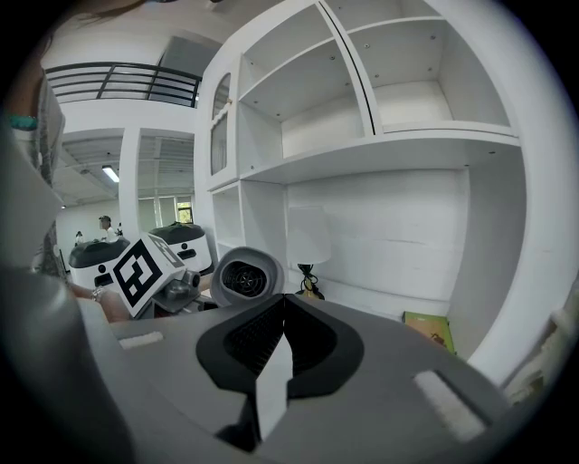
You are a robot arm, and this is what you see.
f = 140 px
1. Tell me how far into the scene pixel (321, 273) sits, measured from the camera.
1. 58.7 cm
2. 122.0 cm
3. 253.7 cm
1.
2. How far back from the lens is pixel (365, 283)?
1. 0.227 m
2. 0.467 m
2.
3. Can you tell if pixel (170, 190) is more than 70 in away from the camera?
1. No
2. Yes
2.
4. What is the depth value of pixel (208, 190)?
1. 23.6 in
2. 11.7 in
1.
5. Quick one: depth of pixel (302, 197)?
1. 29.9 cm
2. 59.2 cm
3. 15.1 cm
2.
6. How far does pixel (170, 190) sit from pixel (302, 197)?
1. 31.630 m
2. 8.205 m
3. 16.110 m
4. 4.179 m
4.
